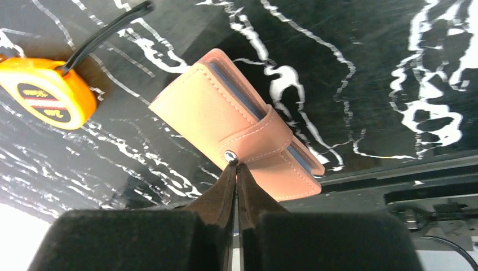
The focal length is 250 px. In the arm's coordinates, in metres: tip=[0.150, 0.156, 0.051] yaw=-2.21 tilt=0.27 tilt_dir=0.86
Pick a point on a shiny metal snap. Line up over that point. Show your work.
Shiny metal snap: at (231, 158)
Spot straight below the gripper: (251, 121)
Gap right in the picture ≈ -0.005 m
Gap up in the picture ≈ 0.001 m
Picture right, in the arm's axes = (cos(yaw), sin(yaw)) = (cos(-2.21), sin(-2.21)) = (-0.597, -0.803)
Picture up, in the arm's axes = (-sin(yaw), cos(yaw)) = (0.803, -0.597)
Move = gap right × picture right + gap up × picture up = -0.005 × (-0.597, -0.803) + 0.001 × (0.803, -0.597) = (0.004, 0.003) m
New position = tip + move = (0.150, 0.156) + (0.004, 0.003) = (0.154, 0.159) m
Distance to move = √(0.004² + 0.003²) = 0.005 m
Lined up already (within 0.02 m)? 0.005 < 0.02, so yes
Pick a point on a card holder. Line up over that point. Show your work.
Card holder: at (209, 104)
Spot straight below the gripper: (251, 121)
Gap right in the picture ≈ -0.019 m
Gap up in the picture ≈ 0.036 m
Picture right, in the arm's axes = (cos(yaw), sin(yaw)) = (cos(-2.21), sin(-2.21)) = (-0.597, -0.803)
Picture up, in the arm's axes = (-sin(yaw), cos(yaw)) = (0.803, -0.597)
Move = gap right × picture right + gap up × picture up = -0.019 × (-0.597, -0.803) + 0.036 × (0.803, -0.597) = (0.040, -0.006) m
New position = tip + move = (0.150, 0.156) + (0.040, -0.006) = (0.190, 0.150) m
Distance to move = √(0.040² + (-0.006)²) = 0.040 m
Lined up already (within 0.02 m)? 0.040 ≥ 0.02, so no
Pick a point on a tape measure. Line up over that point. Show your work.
Tape measure: at (42, 82)
Spot straight below the gripper: (251, 121)
Gap right in the picture ≈ -0.142 m
Gap up in the picture ≈ 0.025 m
Picture right, in the arm's axes = (cos(yaw), sin(yaw)) = (cos(-2.21), sin(-2.21)) = (-0.597, -0.803)
Picture up, in the arm's axes = (-sin(yaw), cos(yaw)) = (0.803, -0.597)
Move = gap right × picture right + gap up × picture up = -0.142 × (-0.597, -0.803) + 0.025 × (0.803, -0.597) = (0.105, 0.099) m
New position = tip + move = (0.150, 0.156) + (0.105, 0.099) = (0.255, 0.255) m
Distance to move = √(0.105² + 0.099²) = 0.144 m
Lined up already (within 0.02 m)? 0.144 ≥ 0.02, so no
